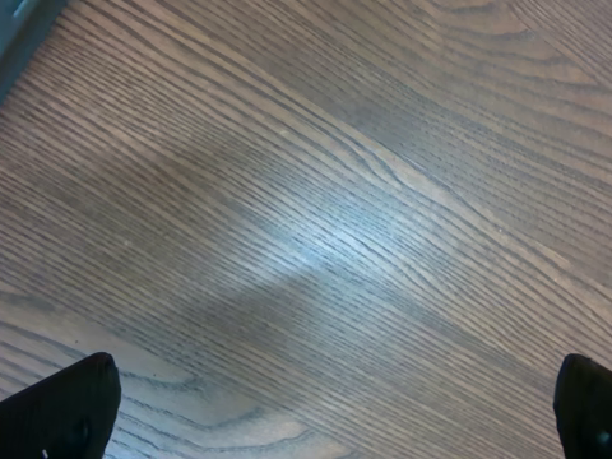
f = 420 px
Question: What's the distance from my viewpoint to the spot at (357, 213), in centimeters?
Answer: The camera is 23.6 cm from the spot at (357, 213).

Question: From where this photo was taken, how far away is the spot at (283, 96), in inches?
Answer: Close to 9.1 in.

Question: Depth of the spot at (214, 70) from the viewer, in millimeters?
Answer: Maybe 226 mm.

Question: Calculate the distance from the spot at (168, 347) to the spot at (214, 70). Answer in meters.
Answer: I'd say 0.148 m.

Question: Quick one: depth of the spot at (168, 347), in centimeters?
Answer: Close to 21.8 cm.

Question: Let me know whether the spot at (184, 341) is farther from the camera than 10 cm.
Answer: Yes

